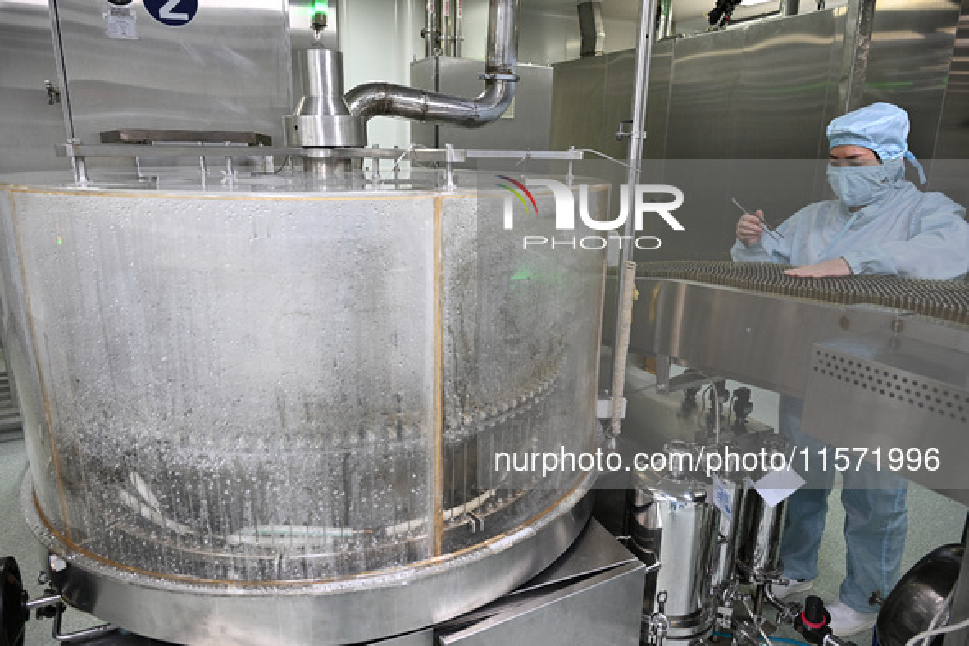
Prompt: Which is larger when measured along its greatest length, the worker or the white face mask?
Response: worker

Prompt: camera to the blue hair cap distance pls
(in meters) Leave out the unit.
Response: 2.39

Prompt: Compute the depth of the white face mask in camera coordinates. (in meters) Leave out the unit.
Response: 2.46

